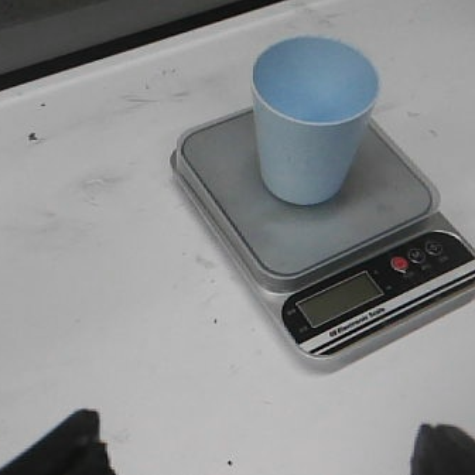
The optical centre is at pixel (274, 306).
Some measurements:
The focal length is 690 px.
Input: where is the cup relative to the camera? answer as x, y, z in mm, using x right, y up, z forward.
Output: 26, 137, 433
